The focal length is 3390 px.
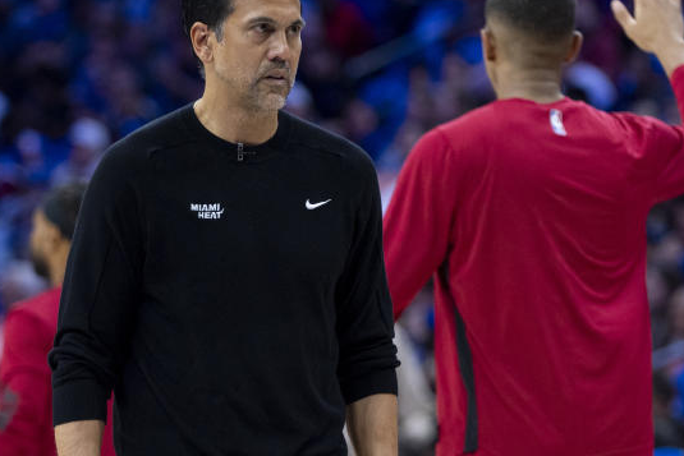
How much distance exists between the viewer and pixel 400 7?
102 ft

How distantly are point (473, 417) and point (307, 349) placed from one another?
206 cm

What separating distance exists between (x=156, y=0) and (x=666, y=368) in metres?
14.8

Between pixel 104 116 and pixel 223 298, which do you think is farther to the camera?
pixel 104 116

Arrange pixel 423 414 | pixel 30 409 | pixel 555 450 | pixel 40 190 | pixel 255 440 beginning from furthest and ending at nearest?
pixel 40 190 > pixel 423 414 > pixel 30 409 > pixel 555 450 > pixel 255 440

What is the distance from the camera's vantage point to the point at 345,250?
23.7 feet

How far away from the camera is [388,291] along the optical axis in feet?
24.8

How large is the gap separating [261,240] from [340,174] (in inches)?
14.3

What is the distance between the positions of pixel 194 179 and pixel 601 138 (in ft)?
8.26

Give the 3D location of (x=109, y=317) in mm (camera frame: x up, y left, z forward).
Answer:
(-184, 478, 6950)

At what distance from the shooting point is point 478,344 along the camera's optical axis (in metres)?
9.09

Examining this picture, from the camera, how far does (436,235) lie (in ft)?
29.9

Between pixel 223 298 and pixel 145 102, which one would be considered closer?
pixel 223 298

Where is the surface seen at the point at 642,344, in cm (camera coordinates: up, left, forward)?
(-32, -82, 927)

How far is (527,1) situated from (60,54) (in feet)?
79.5

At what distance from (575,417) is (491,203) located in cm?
62

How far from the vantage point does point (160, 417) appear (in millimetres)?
6949

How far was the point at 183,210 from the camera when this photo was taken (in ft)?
22.9

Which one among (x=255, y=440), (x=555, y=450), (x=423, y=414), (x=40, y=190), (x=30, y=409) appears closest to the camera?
(x=255, y=440)

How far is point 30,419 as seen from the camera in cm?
1064

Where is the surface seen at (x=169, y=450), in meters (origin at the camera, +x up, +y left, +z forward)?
(-0.45, 0.35, 6.91)

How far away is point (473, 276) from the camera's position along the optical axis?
29.9 feet

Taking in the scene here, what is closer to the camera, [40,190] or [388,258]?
[388,258]
